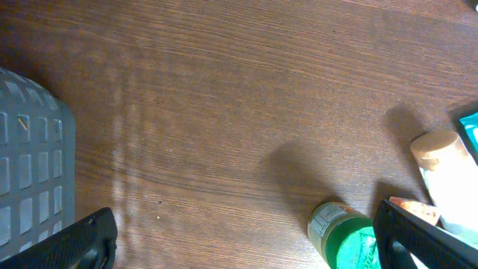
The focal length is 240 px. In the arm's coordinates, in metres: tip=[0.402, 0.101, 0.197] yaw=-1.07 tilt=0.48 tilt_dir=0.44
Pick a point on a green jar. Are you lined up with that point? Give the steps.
Green jar: at (340, 227)
Going straight down, the gripper lands at: (233, 165)
Gap right in the image ≈ 0.106 m
Gap up in the image ≈ -0.054 m
Image right, in the arm's axes = (cos(yaw), sin(yaw)) = (cos(-1.07), sin(-1.07)) = (0.480, -0.877)
Image up, in the arm's axes = (-sin(yaw), cos(yaw)) = (0.877, 0.480)
Move = gap right * image right + gap up * image up = 0.106 * (0.480, -0.877) + (-0.054) * (0.877, 0.480) = (0.004, -0.119) m
New position = tip + move = (0.402, 0.101) + (0.004, -0.119) = (0.406, -0.018) m
Distance to move = sqrt(0.004^2 + (-0.119)^2) = 0.119 m
Lined up (within 0.02 m)? 0.119 >= 0.02, so no
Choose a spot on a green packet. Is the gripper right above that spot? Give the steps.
Green packet: at (467, 120)
Going straight down, the gripper lands at: (233, 165)
Gap right in the image ≈ 0.294 m
Gap up in the image ≈ 0.060 m
Image right, in the arm's axes = (cos(yaw), sin(yaw)) = (cos(-1.07), sin(-1.07)) = (0.480, -0.877)
Image up, in the arm's axes = (-sin(yaw), cos(yaw)) = (0.877, 0.480)
Move = gap right * image right + gap up * image up = 0.294 * (0.480, -0.877) + 0.060 * (0.877, 0.480) = (0.194, -0.229) m
New position = tip + move = (0.402, 0.101) + (0.194, -0.229) = (0.596, -0.128) m
Distance to move = sqrt(0.194^2 + (-0.229)^2) = 0.300 m
Lined up (within 0.02 m)? 0.300 >= 0.02, so no
